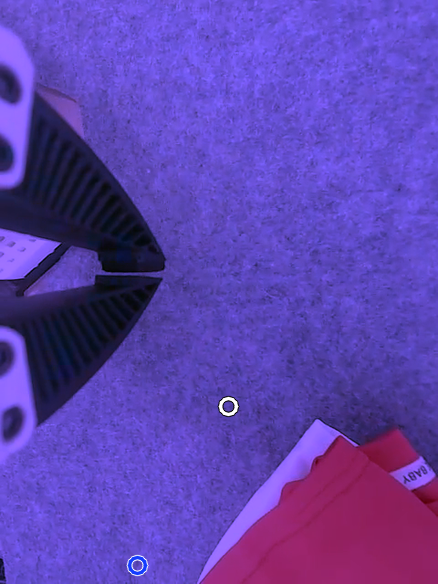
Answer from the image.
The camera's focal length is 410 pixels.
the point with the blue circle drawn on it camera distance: 26.2 centimetres
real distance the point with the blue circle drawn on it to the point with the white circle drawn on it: 12.3 centimetres
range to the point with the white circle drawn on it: 24.0 centimetres
